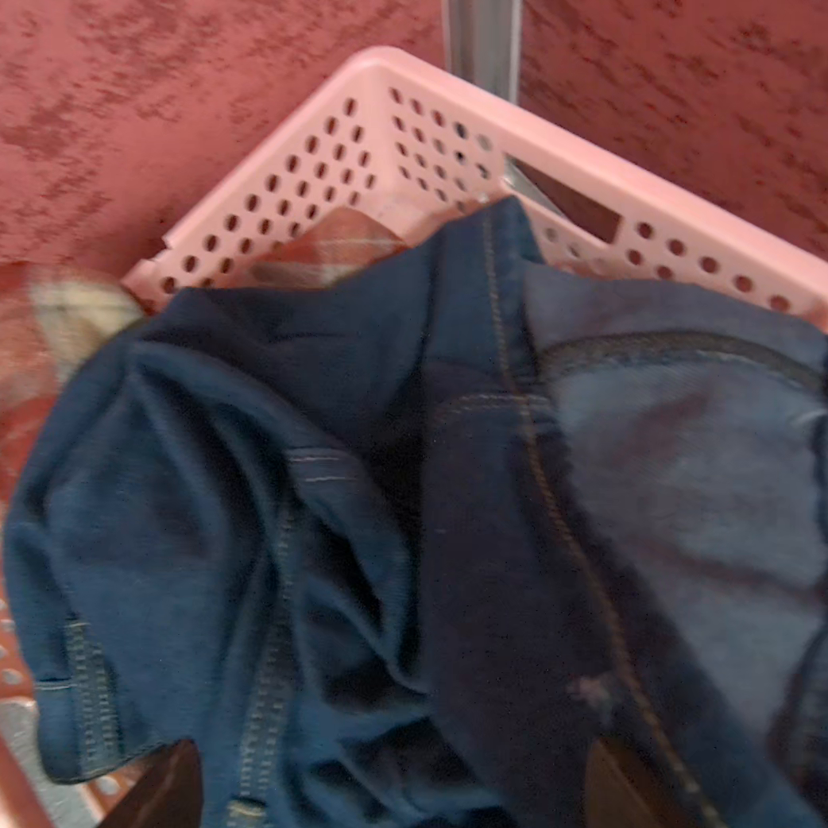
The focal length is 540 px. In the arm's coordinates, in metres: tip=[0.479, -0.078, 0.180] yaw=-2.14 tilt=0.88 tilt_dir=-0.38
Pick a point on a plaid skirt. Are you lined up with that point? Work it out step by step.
Plaid skirt: at (5, 372)
Where the gripper would land if it went straight down: (433, 740)
Gap right in the picture ≈ -0.161 m
Gap up in the picture ≈ 0.123 m
Picture right, in the arm's axes = (cos(yaw), sin(yaw)) = (cos(-2.14), sin(-2.14)) = (-0.539, -0.842)
Picture up, in the arm's axes = (-sin(yaw), cos(yaw)) = (0.842, -0.539)
Move = gap right × picture right + gap up × picture up = -0.161 × (-0.539, -0.842) + 0.123 × (0.842, -0.539) = (0.190, 0.069) m
Goal = tip + move = (0.479, -0.078) + (0.190, 0.069) = (0.669, -0.009) m
Length of the move = √(0.190² + 0.069²) = 0.202 m
Lined up (within 0.02 m)? 0.202 ≥ 0.02, so no
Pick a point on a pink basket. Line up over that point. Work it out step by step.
Pink basket: at (377, 124)
Where the gripper would land if it went straight down: (433, 740)
Gap right in the picture ≈ -0.024 m
Gap up in the picture ≈ 0.290 m
Picture right, in the arm's axes = (cos(yaw), sin(yaw)) = (cos(-2.14), sin(-2.14)) = (-0.539, -0.842)
Picture up, in the arm's axes = (-sin(yaw), cos(yaw)) = (0.842, -0.539)
Move = gap right × picture right + gap up × picture up = -0.024 × (-0.539, -0.842) + 0.290 × (0.842, -0.539) = (0.257, -0.136) m
Goal = tip + move = (0.479, -0.078) + (0.257, -0.136) = (0.736, -0.214) m
Length of the move = √(0.257² + (-0.136)²) = 0.291 m
Lined up before moving (within 0.02 m)? 0.291 ≥ 0.02, so no
